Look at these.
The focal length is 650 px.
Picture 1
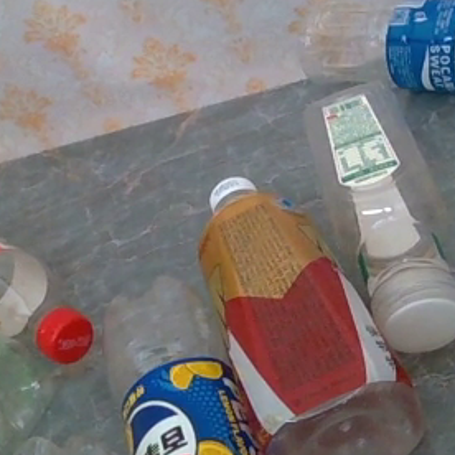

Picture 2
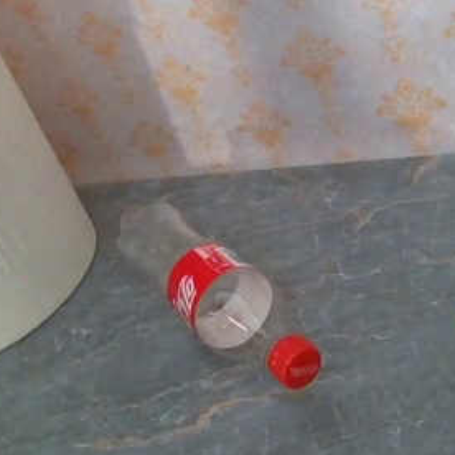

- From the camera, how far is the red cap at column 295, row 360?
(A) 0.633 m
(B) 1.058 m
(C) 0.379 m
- (C) 0.379 m
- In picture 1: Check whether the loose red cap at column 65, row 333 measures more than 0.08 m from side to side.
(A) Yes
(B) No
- (B) No
